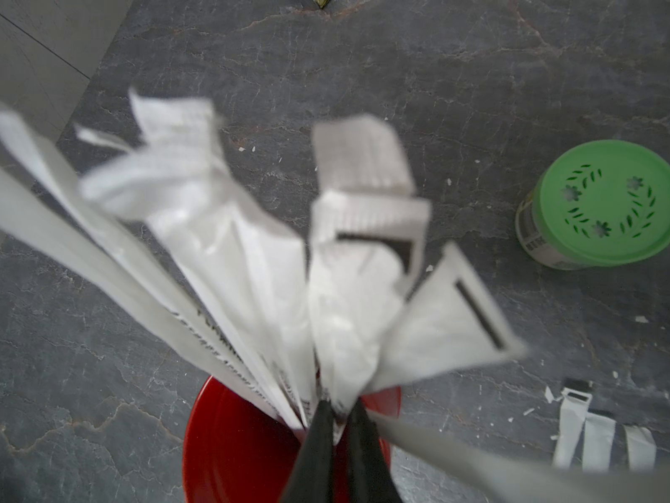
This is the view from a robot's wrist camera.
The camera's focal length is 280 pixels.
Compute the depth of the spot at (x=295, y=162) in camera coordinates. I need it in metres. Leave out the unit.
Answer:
0.272
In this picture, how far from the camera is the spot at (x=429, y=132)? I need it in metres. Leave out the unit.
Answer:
0.240
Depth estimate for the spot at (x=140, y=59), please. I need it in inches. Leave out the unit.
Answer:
14.1
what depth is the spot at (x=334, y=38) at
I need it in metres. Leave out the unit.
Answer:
0.283
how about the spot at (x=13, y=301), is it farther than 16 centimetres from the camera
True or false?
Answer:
true
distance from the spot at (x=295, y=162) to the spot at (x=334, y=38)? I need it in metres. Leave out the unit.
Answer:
0.126
